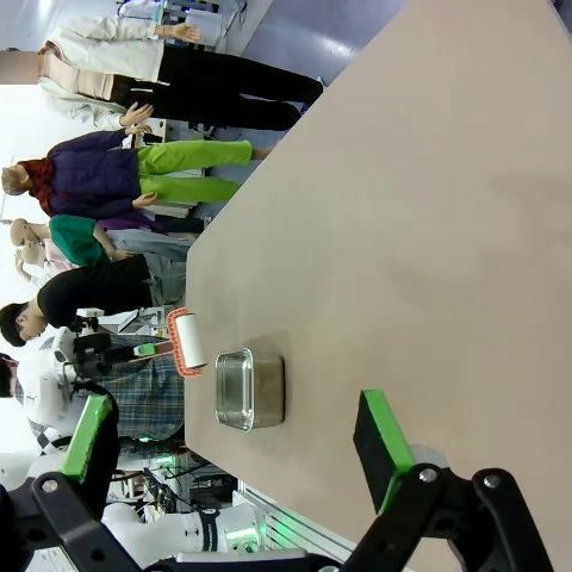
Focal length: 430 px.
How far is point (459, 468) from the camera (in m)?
0.311
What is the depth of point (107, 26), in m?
1.700
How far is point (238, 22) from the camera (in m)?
3.618
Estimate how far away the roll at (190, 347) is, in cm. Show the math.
Actual size ≈ 9.9 cm
Edge pixels: (183, 316), (195, 367)
Apparent size = sqrt((195 - 183)^2 + (367 - 316)^2) = 52 px
Distance from the camera = focal length * actual size / apparent size = 430 * 9.9 / 52 = 81.9 cm
